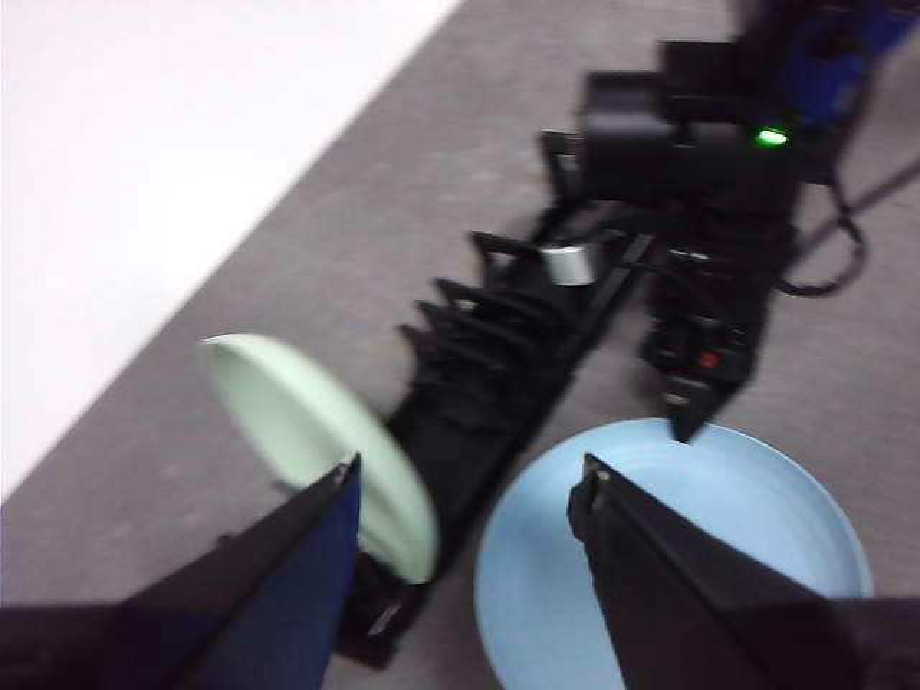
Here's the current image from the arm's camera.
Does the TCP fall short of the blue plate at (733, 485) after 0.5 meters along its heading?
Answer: No
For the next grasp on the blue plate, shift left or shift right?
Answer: Right
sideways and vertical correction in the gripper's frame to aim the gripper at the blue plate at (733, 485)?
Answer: Right by 0.153 meters, down by 0.138 meters
